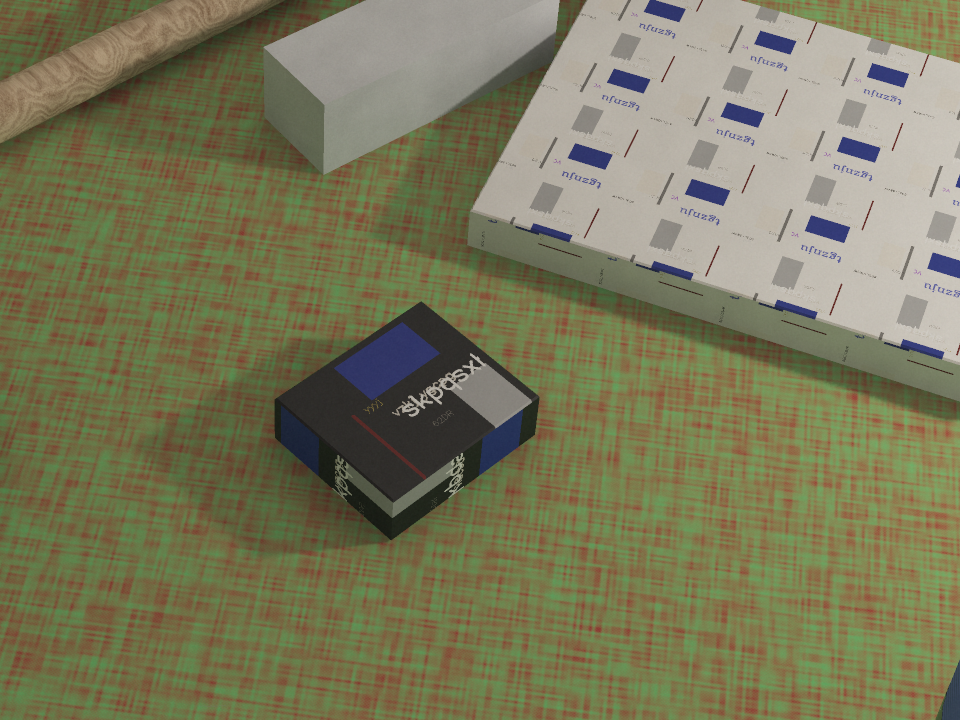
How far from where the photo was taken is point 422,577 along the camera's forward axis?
0.873 m

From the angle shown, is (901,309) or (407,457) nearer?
(407,457)

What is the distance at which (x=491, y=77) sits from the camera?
3.454 feet

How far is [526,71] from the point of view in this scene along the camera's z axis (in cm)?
106.8

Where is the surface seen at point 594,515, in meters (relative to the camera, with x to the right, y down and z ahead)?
(0.046, 0.062, 0.899)

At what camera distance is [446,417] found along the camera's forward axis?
0.894 m

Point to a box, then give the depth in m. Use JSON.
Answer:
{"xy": [405, 419], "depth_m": 0.892}

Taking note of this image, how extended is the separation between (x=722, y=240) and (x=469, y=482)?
0.164 metres

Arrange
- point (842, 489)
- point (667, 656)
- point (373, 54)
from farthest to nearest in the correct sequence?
1. point (373, 54)
2. point (842, 489)
3. point (667, 656)

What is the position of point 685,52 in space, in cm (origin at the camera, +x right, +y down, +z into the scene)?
(9.6, -14.4, 105.2)

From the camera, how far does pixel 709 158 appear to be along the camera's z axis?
3.300 ft

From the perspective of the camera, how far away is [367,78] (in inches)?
39.26

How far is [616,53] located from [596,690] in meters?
0.338

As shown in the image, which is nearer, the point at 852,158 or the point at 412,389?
the point at 412,389

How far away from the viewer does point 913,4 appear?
112.2 cm

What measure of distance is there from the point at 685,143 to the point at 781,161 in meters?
0.044

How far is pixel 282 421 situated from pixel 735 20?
0.323 metres

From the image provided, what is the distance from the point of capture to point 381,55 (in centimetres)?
100.8
